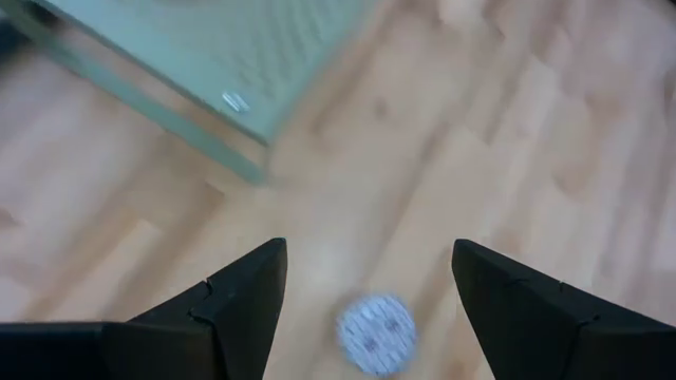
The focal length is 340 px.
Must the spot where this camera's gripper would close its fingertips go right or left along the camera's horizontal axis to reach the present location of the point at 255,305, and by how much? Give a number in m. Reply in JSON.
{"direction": "left", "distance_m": 0.029}

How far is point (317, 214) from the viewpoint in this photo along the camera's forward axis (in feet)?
1.038

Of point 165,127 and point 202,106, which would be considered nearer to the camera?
point 202,106

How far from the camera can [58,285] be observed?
254mm

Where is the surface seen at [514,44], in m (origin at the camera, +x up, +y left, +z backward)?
(0.189, -0.221, -0.430)

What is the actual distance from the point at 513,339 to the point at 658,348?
33 mm

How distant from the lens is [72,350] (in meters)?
0.036

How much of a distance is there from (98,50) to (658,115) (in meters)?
0.673

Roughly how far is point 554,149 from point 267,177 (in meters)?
0.338

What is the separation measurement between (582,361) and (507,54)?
45.0 cm

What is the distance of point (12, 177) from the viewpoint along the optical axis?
262 millimetres

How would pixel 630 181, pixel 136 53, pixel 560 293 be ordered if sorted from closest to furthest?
pixel 560 293
pixel 136 53
pixel 630 181

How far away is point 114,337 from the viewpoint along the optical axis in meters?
0.036

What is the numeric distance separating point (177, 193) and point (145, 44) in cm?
14.4

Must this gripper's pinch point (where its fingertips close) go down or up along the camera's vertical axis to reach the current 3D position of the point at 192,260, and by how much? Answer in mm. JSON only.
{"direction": "down", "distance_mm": 36}

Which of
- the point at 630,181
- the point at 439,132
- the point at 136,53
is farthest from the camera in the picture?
the point at 630,181

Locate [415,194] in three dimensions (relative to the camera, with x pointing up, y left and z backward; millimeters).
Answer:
(-1, -76, -347)

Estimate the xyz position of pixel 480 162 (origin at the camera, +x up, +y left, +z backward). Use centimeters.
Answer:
(3.5, -15.3, -37.6)

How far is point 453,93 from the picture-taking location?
1.272 feet

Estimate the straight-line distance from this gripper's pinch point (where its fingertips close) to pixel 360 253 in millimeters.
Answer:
213

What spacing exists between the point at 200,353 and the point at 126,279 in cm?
26.1

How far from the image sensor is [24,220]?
0.846 ft

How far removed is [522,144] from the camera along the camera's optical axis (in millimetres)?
397

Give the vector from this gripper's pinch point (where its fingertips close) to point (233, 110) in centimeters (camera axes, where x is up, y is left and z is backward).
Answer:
(6.2, 6.6, -6.8)

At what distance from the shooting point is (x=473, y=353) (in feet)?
1.064

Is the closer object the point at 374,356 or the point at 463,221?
the point at 374,356

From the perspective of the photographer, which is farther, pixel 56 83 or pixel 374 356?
pixel 56 83
